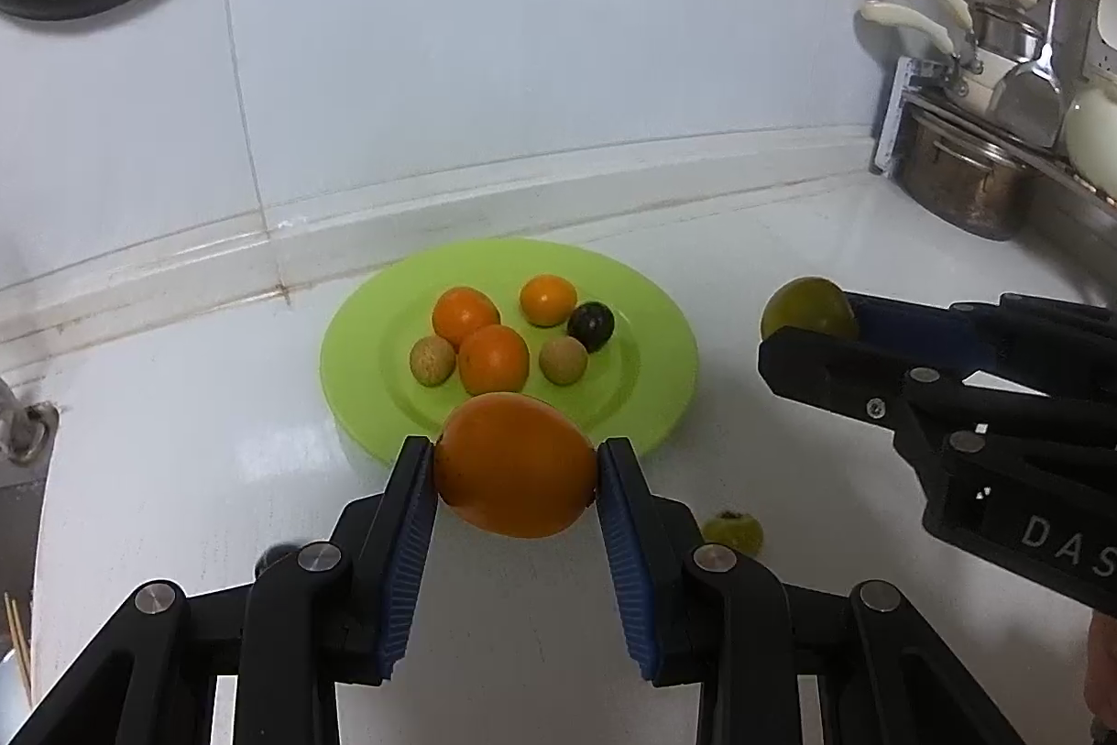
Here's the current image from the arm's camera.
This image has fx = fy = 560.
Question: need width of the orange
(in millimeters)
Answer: Approximately 33 mm

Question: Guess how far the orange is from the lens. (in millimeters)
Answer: Approximately 105 mm

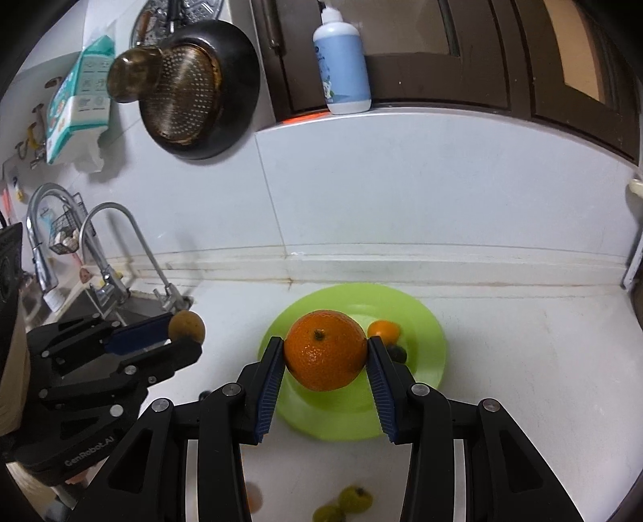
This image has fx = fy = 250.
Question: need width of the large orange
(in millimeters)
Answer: Approximately 38 mm

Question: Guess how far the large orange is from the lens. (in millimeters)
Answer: Approximately 102 mm

